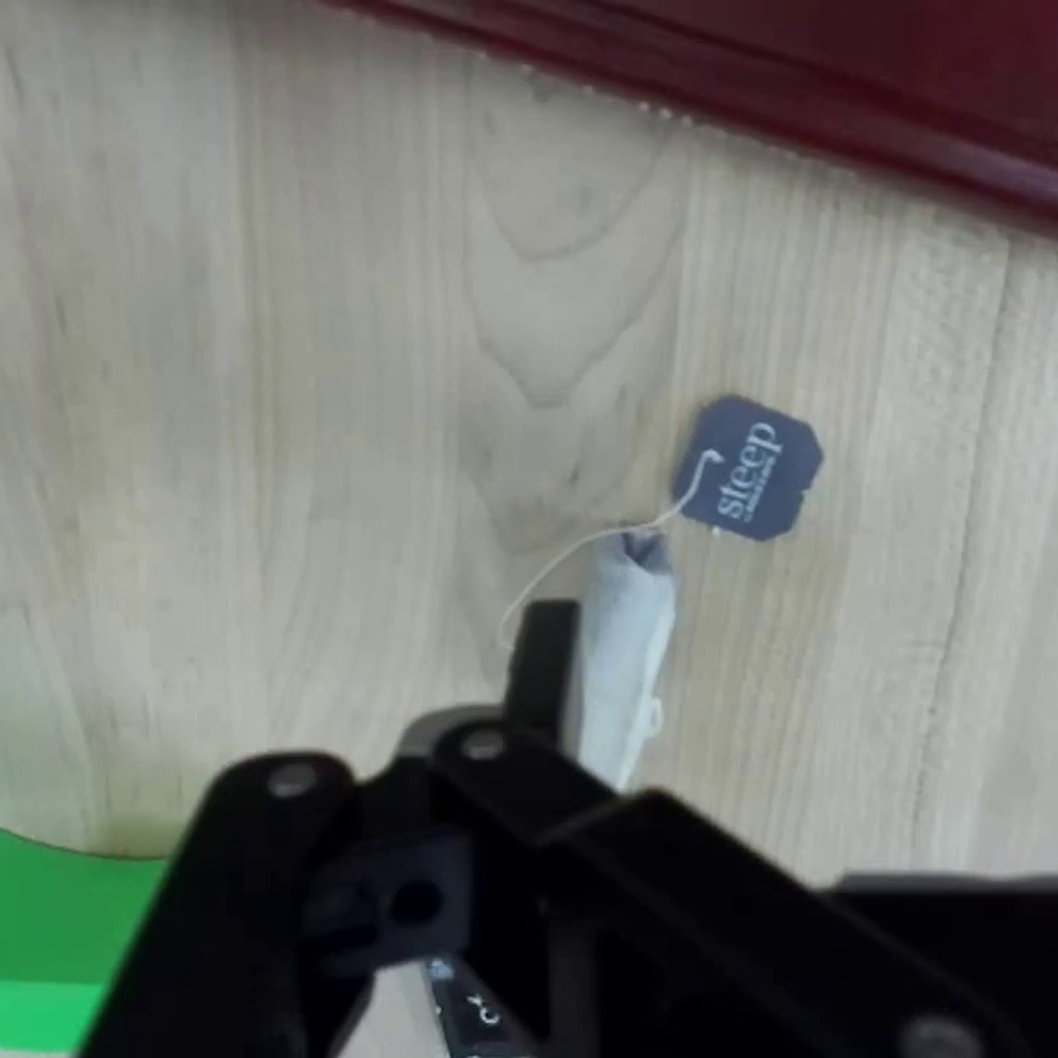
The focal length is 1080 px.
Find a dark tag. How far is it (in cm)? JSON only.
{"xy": [756, 482], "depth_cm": 22.7}
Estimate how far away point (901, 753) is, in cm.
25.4
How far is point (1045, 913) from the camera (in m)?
0.093
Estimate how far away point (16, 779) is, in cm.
25.4
